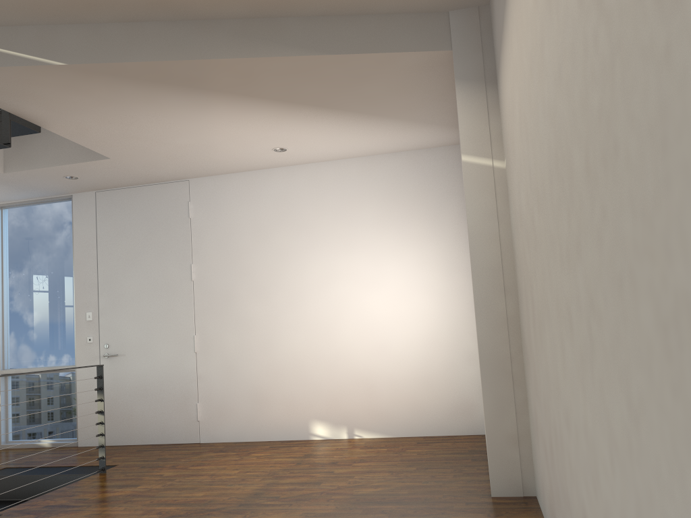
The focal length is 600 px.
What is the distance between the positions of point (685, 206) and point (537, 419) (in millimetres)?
1953

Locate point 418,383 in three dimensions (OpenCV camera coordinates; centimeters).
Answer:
(55, 82, 453)

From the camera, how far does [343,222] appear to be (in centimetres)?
476

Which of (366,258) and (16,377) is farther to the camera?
(16,377)

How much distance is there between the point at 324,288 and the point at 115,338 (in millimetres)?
1884

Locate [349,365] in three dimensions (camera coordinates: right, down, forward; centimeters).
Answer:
(3, 71, 466)

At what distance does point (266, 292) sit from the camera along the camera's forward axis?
15.9 feet

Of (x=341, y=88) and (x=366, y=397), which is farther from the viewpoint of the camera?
(x=366, y=397)

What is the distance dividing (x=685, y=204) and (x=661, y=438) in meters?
0.31

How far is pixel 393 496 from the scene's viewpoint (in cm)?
293

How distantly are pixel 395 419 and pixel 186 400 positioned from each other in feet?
5.67

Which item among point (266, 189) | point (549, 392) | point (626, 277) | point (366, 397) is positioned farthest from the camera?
point (266, 189)

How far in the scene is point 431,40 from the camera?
3.03 meters

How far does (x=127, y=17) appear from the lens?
2.91 meters

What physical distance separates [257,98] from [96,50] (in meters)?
0.90

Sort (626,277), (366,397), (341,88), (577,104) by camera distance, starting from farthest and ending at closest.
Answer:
(366,397) → (341,88) → (577,104) → (626,277)

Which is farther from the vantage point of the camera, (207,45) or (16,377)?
(16,377)

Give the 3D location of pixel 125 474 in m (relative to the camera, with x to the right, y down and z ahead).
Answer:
(-1.41, 1.29, 3.85)

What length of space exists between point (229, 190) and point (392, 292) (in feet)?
5.29

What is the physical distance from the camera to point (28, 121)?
12.2 feet

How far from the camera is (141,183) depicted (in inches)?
201

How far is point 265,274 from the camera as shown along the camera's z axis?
486 centimetres

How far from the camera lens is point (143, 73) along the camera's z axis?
10.0ft
